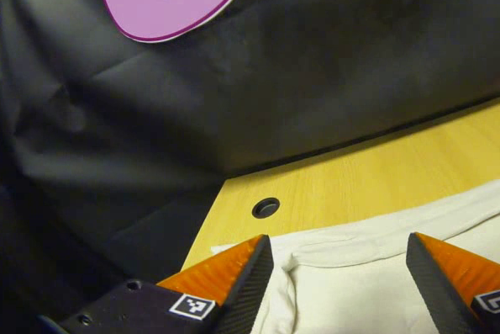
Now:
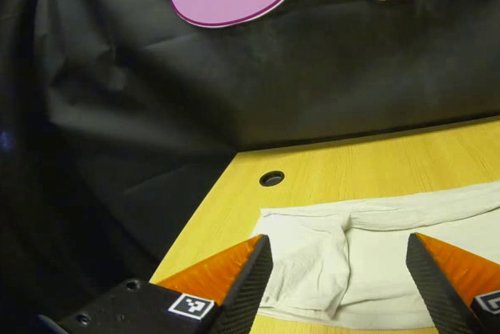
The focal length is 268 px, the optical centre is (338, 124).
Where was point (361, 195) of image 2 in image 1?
[371, 212]
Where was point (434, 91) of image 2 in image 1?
[436, 77]
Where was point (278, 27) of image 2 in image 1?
[238, 27]
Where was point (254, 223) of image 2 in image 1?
hidden
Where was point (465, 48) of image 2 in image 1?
[464, 22]
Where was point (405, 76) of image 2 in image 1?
[401, 65]
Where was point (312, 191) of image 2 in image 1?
[313, 216]
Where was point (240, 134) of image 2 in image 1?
[222, 160]
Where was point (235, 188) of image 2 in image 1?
[227, 222]
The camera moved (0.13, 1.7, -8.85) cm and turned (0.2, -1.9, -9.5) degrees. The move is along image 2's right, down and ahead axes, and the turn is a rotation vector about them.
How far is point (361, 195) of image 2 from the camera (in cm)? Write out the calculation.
In image 1: (371, 212)
Lens distortion: too large to triangulate
Depth by eye: about 41.8 cm
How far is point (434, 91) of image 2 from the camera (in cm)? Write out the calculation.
In image 1: (436, 77)
Lens distortion: too large to triangulate
Depth by eye: about 51.9 cm
